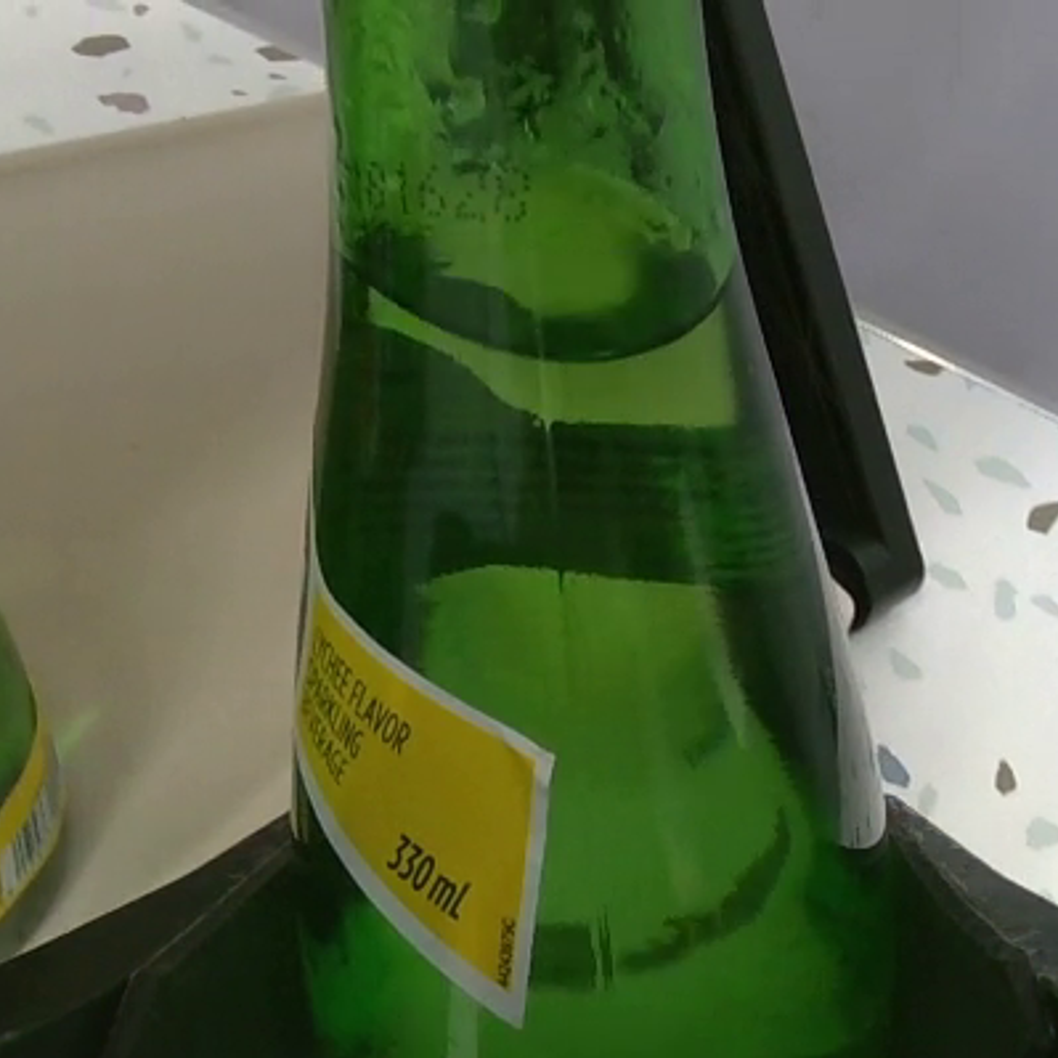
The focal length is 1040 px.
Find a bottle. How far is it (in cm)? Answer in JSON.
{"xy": [589, 794], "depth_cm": 8.4}
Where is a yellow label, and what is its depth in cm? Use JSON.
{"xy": [425, 788], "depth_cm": 8.4}
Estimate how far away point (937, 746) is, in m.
0.248
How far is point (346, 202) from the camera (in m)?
0.082
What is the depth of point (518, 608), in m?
0.081
